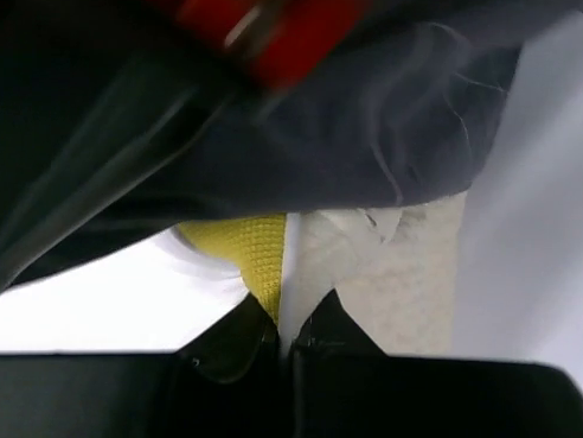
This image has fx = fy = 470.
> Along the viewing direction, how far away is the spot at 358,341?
The depth is 0.088 m.
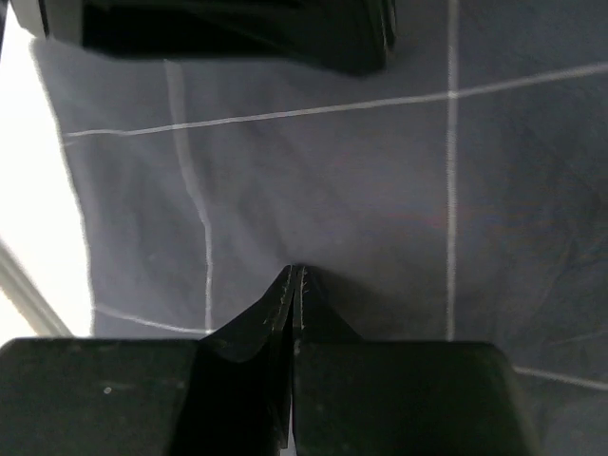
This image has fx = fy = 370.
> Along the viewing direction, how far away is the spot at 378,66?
The depth is 0.111 m.
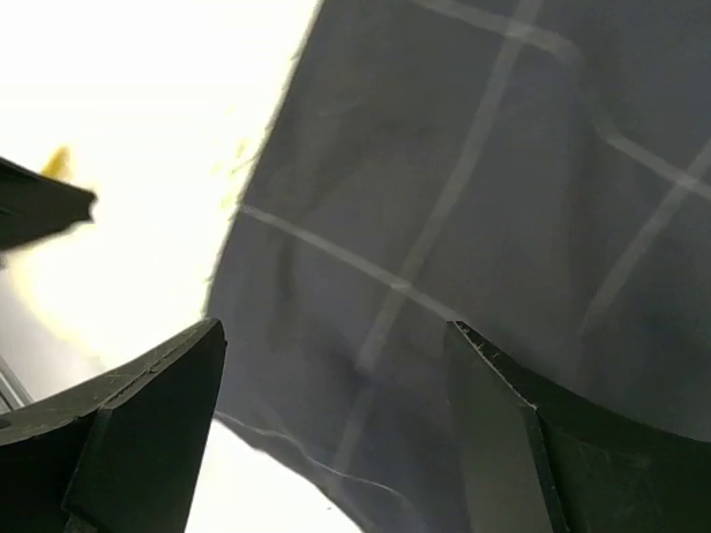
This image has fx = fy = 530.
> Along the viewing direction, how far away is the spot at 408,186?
The depth is 0.234 m.
